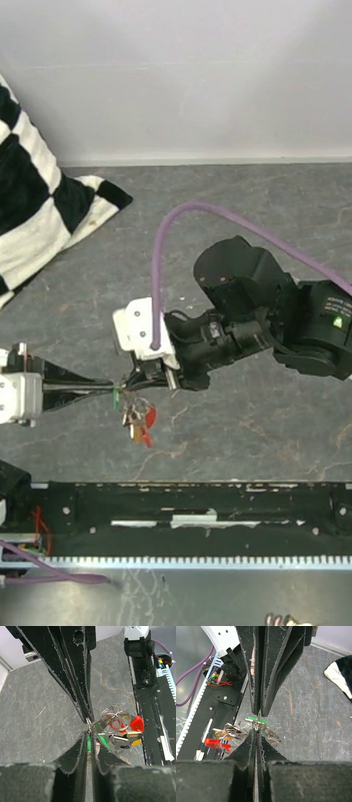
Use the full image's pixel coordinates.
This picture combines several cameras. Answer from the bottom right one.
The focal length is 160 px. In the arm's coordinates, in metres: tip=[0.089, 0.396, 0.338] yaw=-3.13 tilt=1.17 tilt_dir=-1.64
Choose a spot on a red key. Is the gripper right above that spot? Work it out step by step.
Red key: pixel (215, 744)
Where the gripper would land: (237, 750)
Error right in the image ≈ -0.040 m
Error up in the image ≈ -0.008 m (measured in the arm's xy plane; from this camera angle, the point appears above the landing spot)
Image right, in the arm's axes = (cos(yaw), sin(yaw)) = (cos(-3.13), sin(-3.13)) = (-1.000, -0.012)
Image up, in the arm's axes = (-sin(yaw), cos(yaw)) = (0.012, -1.000)
Move = error right × image right + error up × image up = -0.040 × (-1.000, -0.012) + (-0.008) × (0.012, -1.000) = (0.040, 0.008) m
New position = tip + move = (0.089, 0.396) + (0.040, 0.008) = (0.129, 0.404) m
Length of the move = √(0.040² + 0.008²) = 0.041 m
Lined up (within 0.02 m)? 0.041 ≥ 0.02, so no
